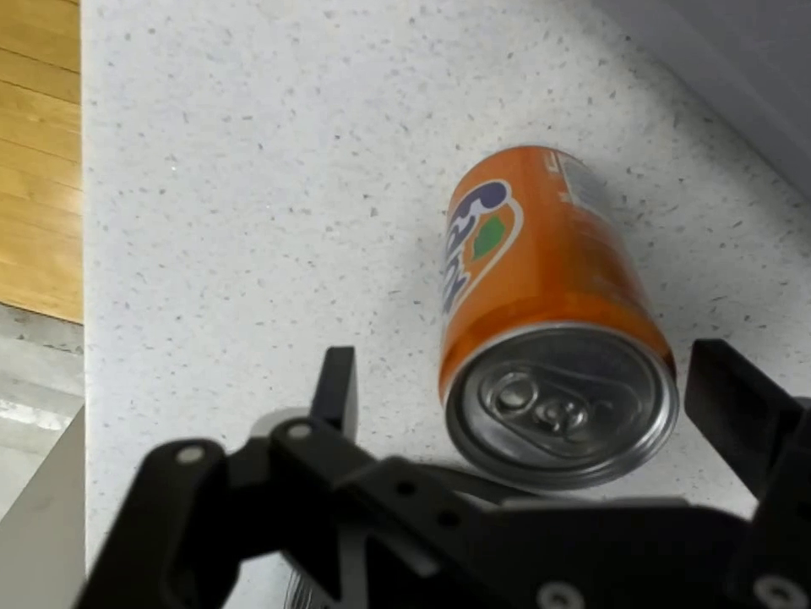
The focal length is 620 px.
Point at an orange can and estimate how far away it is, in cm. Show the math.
Position in the image: (557, 375)
Endpoints: (442, 343), (643, 294)
Apparent span = √((643 − 442)² + (343 − 294)²) = 207 px
Real span ≈ 4.9 cm
Depth = focal length × real span / apparent span = 620 × 4.9 / 207 = 14.7 cm
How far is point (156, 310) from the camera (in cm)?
27.0
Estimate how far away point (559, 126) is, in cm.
21.0
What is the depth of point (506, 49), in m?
0.197
